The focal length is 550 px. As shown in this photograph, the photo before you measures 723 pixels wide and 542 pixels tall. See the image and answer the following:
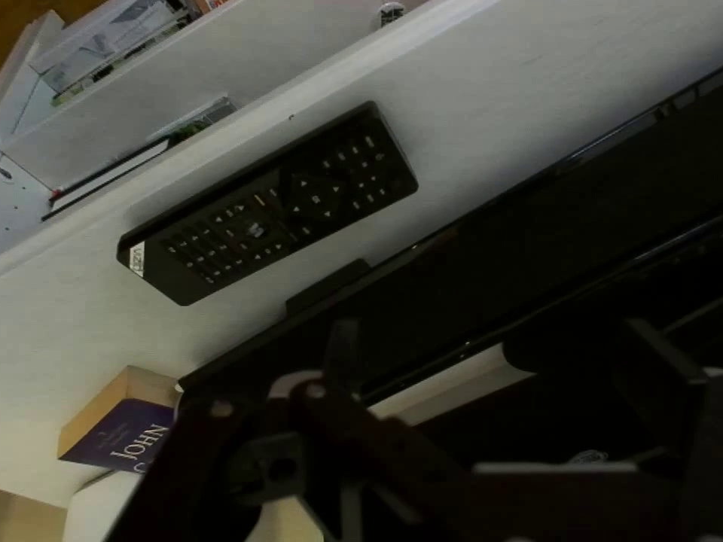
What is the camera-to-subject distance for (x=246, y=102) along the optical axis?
59.6 centimetres

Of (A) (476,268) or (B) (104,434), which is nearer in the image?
(A) (476,268)

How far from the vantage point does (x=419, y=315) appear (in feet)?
1.110

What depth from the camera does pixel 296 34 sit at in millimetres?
551

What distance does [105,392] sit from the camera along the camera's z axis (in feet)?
1.404

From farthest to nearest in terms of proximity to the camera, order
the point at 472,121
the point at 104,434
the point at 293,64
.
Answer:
the point at 293,64 → the point at 104,434 → the point at 472,121

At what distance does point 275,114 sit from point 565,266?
0.180 m

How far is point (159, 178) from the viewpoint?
1.022ft

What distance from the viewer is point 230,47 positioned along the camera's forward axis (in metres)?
0.555

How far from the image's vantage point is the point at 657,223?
28.8 centimetres

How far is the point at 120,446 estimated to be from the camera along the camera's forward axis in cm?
44.5

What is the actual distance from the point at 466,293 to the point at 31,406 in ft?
1.133

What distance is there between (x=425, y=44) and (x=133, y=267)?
0.203m

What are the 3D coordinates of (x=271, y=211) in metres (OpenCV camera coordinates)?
(-0.049, -0.033, 0.306)

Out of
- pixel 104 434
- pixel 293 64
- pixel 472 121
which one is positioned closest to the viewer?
pixel 472 121

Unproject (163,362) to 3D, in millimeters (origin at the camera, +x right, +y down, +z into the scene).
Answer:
(-148, 69, 423)

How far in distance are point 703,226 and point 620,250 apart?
0.042 meters

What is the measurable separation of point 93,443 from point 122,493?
0.080 m

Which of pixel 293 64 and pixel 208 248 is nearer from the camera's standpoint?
pixel 208 248

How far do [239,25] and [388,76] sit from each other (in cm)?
32.1

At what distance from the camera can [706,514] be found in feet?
0.244

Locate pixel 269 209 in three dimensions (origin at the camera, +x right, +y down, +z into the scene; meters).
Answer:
(-0.050, -0.033, 0.305)

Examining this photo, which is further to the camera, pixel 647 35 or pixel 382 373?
pixel 382 373
